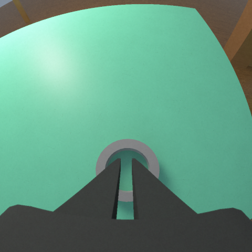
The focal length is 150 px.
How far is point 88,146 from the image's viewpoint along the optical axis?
0.283 metres

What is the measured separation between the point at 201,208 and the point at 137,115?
0.229 metres

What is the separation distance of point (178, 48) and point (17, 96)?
0.468 m

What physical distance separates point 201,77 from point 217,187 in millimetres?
254

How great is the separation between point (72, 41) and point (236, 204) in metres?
0.607

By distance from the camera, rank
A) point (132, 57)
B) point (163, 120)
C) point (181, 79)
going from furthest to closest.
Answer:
1. point (132, 57)
2. point (181, 79)
3. point (163, 120)

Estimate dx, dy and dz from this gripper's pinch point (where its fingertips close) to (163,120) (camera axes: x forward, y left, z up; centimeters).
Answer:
(13.2, -7.6, 5.5)

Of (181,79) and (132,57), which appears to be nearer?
(181,79)

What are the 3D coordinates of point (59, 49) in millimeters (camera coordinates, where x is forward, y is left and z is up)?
(380, 200, 231)

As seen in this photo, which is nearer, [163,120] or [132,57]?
[163,120]

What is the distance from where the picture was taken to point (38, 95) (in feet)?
1.078

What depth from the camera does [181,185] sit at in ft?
0.828

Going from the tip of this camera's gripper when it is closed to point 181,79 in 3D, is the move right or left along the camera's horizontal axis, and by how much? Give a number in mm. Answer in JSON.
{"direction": "right", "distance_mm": 131}

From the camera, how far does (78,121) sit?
0.301 m

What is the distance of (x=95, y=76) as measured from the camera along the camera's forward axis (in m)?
0.337

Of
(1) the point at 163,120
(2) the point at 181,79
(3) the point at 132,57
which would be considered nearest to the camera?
(1) the point at 163,120

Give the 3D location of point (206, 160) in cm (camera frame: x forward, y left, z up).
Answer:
(26.5, -16.0, -6.8)

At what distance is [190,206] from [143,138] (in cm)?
16.2

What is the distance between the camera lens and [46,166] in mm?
271

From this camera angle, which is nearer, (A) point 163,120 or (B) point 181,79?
(A) point 163,120

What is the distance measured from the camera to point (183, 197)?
24.5 centimetres

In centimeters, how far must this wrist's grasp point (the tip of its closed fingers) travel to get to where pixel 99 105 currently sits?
17.9

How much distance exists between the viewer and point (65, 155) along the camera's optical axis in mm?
278

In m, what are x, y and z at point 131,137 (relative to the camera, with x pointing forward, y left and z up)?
(0.286, -0.011, -0.022)

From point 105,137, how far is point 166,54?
0.263 metres

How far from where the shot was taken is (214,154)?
267 mm
